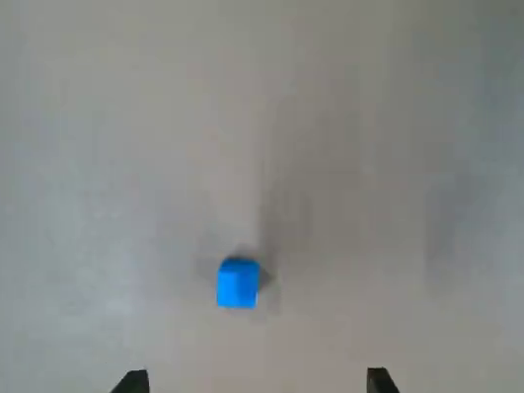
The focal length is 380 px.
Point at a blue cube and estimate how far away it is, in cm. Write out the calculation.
Position in the image: (238, 274)
Edge pixels: (236, 307), (239, 257)
Size in the image = sqrt((239 - 236)**2 + (307 - 257)**2) = 50 px
Actual size ~ 2.7 cm
Distance = focal length * actual size / size in the image = 380 * 2.7 / 50 = 20.5 cm
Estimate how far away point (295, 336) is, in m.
0.220
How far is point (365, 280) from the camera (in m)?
0.211
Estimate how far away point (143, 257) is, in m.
0.209
